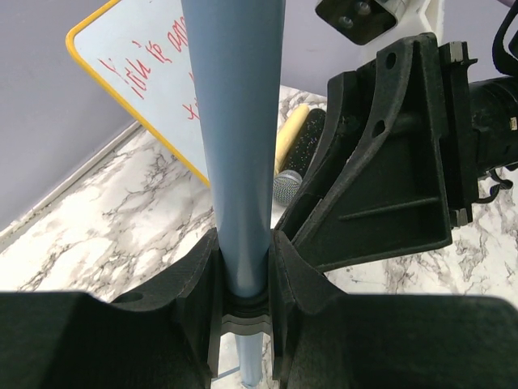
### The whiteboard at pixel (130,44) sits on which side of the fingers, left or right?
left

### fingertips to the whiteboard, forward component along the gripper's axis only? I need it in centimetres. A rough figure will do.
approximately 32 centimetres

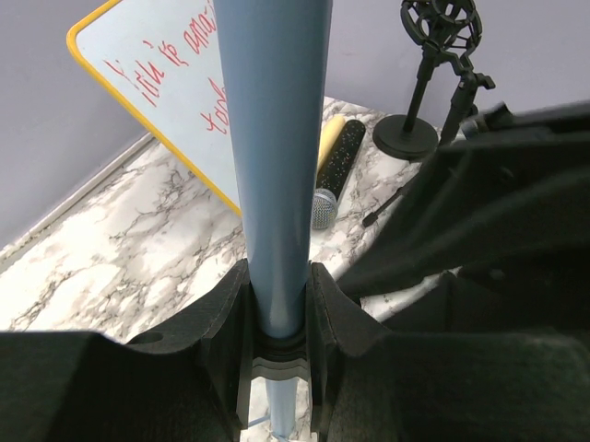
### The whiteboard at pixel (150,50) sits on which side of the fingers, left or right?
left

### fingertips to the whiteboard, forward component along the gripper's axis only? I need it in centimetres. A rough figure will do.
approximately 33 centimetres

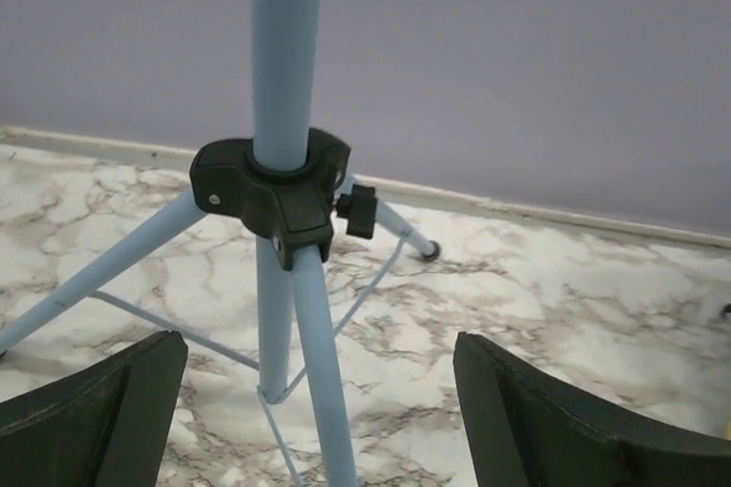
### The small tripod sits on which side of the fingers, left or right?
left

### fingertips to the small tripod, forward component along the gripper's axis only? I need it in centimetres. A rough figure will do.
approximately 5 centimetres

